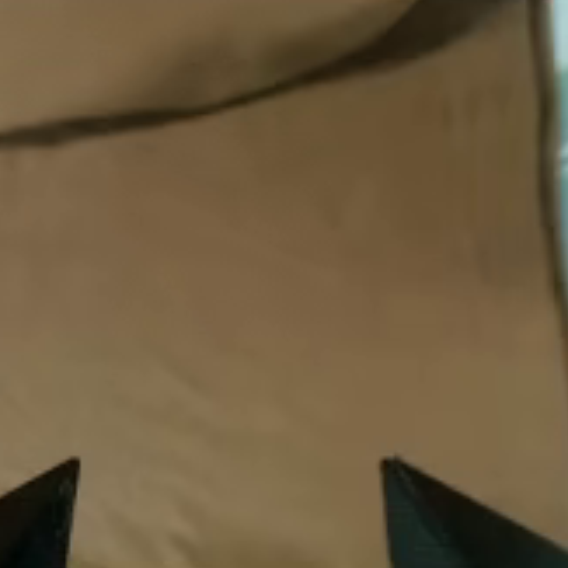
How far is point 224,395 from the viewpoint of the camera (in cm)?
27.9

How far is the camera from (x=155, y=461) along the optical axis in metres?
0.310

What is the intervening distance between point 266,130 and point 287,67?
0.063ft

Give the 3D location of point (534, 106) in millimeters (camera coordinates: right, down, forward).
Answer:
(60, -42, 199)

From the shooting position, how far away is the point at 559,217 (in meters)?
0.202

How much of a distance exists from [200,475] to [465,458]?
10.8 cm

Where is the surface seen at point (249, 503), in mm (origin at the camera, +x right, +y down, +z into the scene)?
(-13, 80, 287)

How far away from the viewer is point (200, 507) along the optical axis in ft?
0.992

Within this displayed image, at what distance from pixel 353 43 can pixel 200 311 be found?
104 millimetres

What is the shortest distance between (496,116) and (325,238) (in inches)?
2.36

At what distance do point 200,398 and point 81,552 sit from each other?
122mm

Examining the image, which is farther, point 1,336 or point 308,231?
point 1,336

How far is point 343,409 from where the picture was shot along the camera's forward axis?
0.252 metres

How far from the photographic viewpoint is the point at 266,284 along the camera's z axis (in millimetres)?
256

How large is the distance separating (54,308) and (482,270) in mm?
178

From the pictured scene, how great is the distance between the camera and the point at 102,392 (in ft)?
1.036

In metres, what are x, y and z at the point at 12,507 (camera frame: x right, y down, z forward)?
(-0.054, 0.045, 0.154)

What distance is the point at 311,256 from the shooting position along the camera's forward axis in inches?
9.59

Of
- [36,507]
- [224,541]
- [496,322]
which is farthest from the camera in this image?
[224,541]

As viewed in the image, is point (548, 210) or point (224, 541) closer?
point (548, 210)

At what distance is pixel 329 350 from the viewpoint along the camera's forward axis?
24.9 centimetres

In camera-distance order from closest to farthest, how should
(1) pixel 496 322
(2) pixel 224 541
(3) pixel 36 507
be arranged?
1. (3) pixel 36 507
2. (1) pixel 496 322
3. (2) pixel 224 541
